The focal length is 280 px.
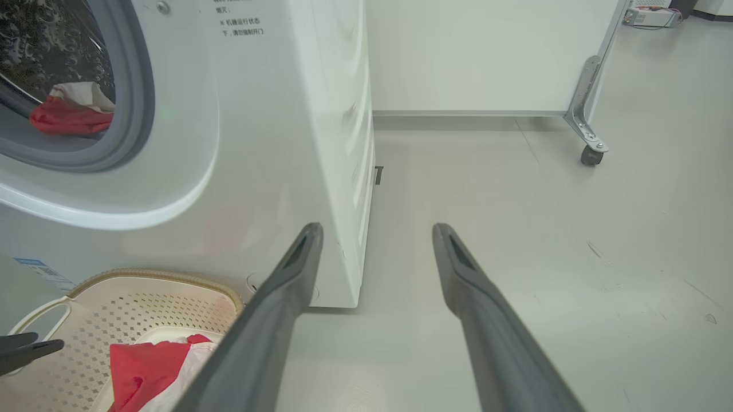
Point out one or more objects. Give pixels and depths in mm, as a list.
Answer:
- pale grey floor (573,228): 575 mm
- metal frame leg (580,98): 743 mm
- white wall (486,51): 693 mm
- grey baseboard (458,113): 826 mm
- black caster (589,155): 702 mm

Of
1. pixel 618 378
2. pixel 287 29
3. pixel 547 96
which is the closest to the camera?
pixel 287 29

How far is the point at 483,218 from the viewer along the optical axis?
617 mm

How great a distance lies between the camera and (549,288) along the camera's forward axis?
1.594 feet

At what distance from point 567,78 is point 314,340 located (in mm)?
881

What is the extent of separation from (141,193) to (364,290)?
1.174 ft

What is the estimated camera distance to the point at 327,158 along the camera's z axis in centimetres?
27.1

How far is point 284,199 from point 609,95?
51.28 inches

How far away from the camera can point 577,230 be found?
570 millimetres

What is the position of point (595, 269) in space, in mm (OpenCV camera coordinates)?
(424, 76, 504)

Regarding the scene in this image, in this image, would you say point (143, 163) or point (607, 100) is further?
point (607, 100)

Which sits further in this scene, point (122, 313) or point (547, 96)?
point (547, 96)

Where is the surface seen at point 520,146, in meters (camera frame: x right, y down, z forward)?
(0.452, -0.239, 0.806)

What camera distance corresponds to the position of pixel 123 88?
0.759ft

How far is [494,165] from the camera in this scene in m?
0.754

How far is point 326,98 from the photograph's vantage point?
26.4 cm

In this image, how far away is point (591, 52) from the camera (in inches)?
26.02

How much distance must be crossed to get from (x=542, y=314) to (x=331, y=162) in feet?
1.386
